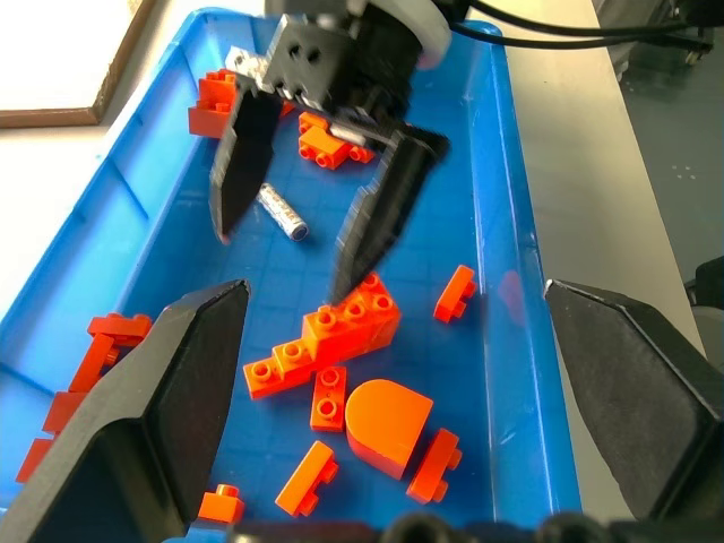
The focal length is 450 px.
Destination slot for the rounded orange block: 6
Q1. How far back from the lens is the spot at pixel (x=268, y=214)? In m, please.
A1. 0.275 m

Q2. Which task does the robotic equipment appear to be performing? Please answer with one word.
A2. Picking

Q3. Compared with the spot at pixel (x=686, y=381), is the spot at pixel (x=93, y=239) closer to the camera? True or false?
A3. false

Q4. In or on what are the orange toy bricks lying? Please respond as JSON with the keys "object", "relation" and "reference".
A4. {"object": "orange toy bricks", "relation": "in", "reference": "blue tray"}

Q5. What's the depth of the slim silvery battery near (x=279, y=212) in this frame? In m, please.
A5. 0.264 m

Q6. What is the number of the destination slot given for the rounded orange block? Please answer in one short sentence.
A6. The destination slot is number 6.

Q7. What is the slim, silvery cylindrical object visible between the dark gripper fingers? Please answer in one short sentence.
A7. It appears to be a small cylindrical battery.

